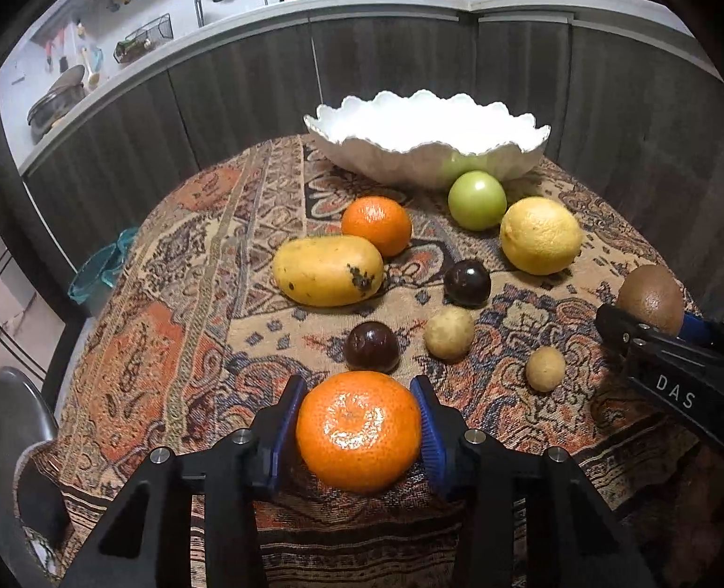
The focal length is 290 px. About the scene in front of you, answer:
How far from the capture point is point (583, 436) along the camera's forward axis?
0.329 ft

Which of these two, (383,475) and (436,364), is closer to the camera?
(383,475)

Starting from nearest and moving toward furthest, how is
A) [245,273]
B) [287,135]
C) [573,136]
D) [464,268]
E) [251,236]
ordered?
[464,268] < [245,273] < [251,236] < [573,136] < [287,135]

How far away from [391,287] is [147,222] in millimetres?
342

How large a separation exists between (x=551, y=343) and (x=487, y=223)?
0.343 feet

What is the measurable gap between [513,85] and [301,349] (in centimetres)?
71.9

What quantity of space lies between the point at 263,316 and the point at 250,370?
3.9 cm

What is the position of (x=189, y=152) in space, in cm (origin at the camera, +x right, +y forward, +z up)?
(-50.9, 66.9, 43.0)

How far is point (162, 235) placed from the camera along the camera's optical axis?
265mm

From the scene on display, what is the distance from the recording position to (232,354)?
15.6 centimetres

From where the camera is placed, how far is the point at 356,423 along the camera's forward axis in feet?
0.274

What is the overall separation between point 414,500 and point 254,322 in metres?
0.136

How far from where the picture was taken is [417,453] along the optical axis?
3.43 inches

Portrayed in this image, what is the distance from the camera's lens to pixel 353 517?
0.298 ft

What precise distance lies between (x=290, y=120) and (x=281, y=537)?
2.771 ft

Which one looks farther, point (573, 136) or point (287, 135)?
point (287, 135)

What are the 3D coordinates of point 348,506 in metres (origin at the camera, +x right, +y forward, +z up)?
(-0.005, 0.094, -0.086)

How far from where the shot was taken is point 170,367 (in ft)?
0.496

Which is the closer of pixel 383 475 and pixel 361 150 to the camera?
pixel 383 475

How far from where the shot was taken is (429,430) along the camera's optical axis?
0.080 metres

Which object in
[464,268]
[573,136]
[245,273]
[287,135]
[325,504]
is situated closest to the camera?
[325,504]

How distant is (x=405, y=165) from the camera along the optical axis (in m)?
0.217

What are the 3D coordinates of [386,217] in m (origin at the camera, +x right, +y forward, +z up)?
(0.016, 0.179, 0.049)
